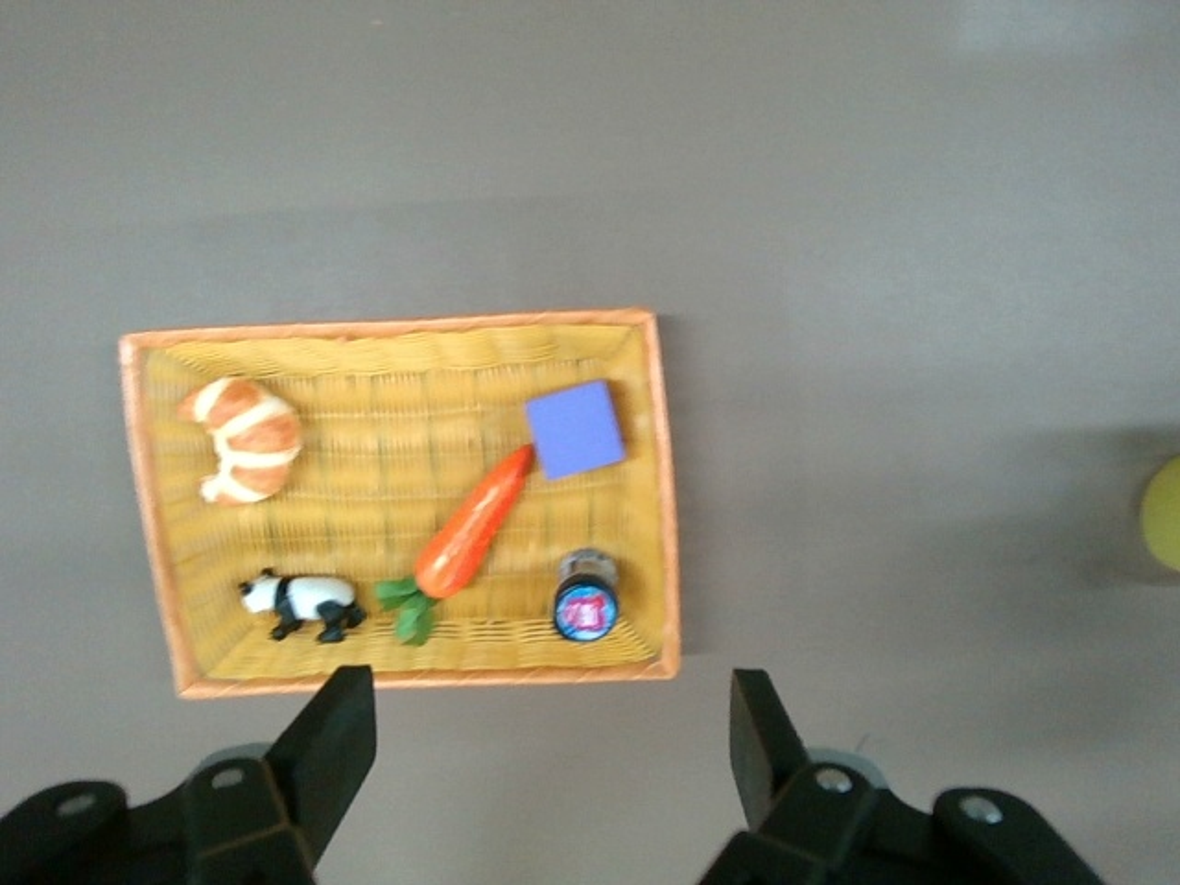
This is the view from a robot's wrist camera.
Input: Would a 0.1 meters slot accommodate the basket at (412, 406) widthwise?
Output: nope
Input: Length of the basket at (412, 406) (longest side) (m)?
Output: 0.399 meters end to end.
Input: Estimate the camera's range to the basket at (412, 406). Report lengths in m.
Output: Around 0.586 meters.
